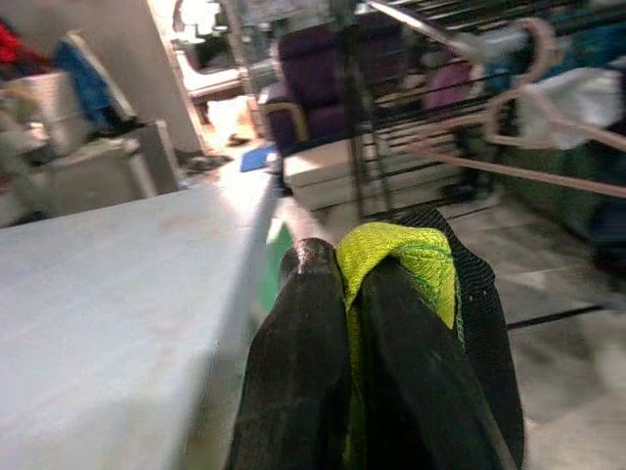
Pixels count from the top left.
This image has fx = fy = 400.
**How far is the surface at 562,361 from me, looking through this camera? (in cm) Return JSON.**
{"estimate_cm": 96.6}

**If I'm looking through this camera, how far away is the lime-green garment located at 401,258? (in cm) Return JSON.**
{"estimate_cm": 8.3}

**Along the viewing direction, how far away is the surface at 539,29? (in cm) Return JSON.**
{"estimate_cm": 38.3}

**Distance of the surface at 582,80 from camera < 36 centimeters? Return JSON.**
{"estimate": false}

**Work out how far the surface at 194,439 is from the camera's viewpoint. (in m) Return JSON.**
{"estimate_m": 0.214}

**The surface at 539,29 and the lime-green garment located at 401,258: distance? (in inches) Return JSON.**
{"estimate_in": 16.2}

